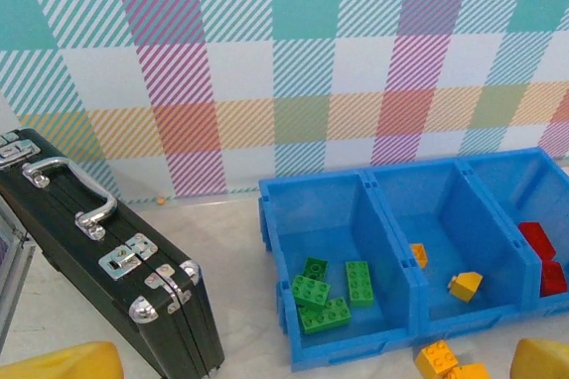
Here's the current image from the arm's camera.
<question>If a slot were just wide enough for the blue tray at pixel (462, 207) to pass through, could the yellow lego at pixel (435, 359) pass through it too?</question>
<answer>yes</answer>
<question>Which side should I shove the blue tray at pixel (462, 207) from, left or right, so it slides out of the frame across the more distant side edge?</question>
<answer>right</answer>
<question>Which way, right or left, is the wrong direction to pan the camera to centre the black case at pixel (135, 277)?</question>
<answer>right</answer>
